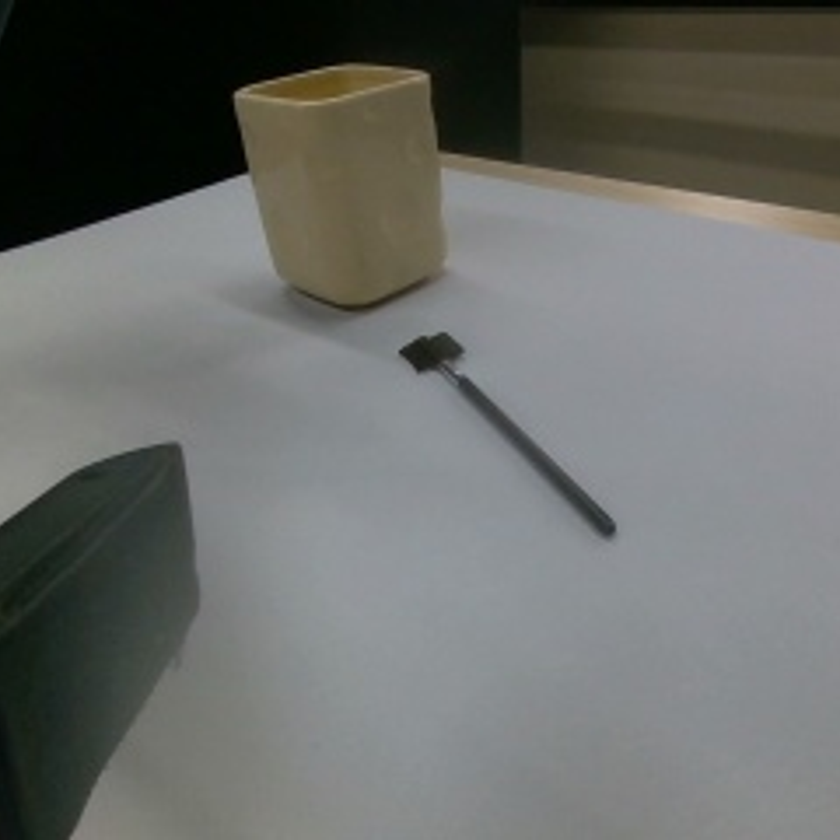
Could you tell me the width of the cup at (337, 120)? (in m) Just about 0.098 metres.
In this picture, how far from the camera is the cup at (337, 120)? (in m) Somewhere near 0.358 metres.
